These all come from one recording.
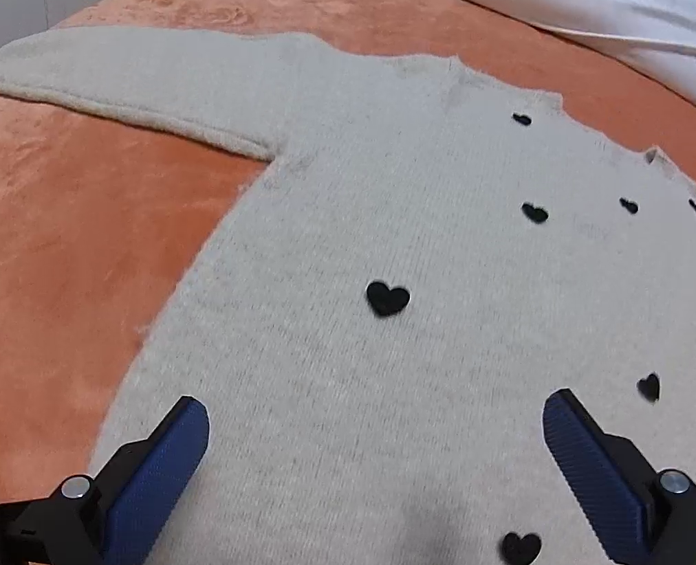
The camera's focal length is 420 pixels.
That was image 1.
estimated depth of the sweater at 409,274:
20.9cm
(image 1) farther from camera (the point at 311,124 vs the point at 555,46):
the point at 555,46
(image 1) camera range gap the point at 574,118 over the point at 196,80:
12.6cm
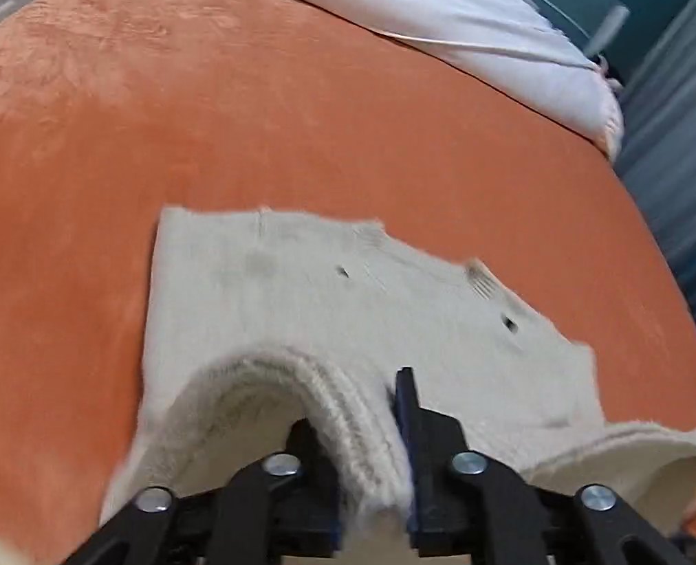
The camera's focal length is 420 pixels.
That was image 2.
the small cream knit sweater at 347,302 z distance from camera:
39.3cm
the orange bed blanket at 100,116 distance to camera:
37.1cm
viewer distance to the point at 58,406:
22.4cm
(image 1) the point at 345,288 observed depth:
19.7cm
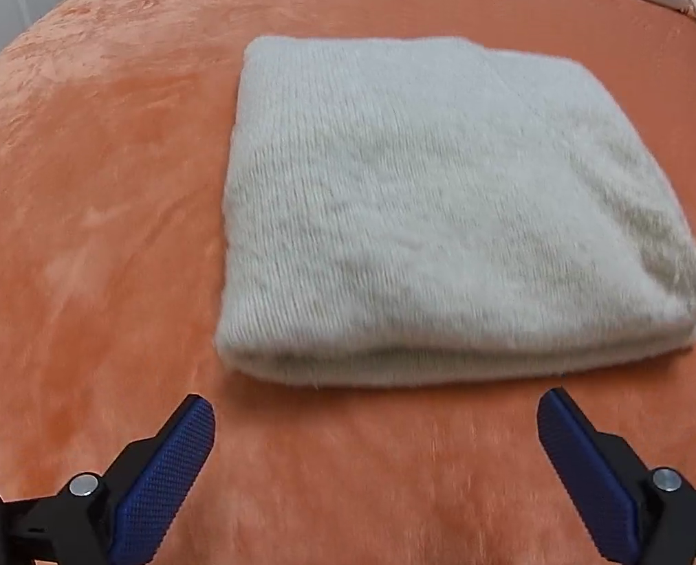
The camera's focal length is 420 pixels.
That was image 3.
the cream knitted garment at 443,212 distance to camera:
17.1cm
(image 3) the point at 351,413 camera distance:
17.5cm
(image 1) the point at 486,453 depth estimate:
16.0cm
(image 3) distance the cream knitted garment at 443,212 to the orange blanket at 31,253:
24.0cm
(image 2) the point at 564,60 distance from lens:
120.4cm
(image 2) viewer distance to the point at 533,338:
49.5cm
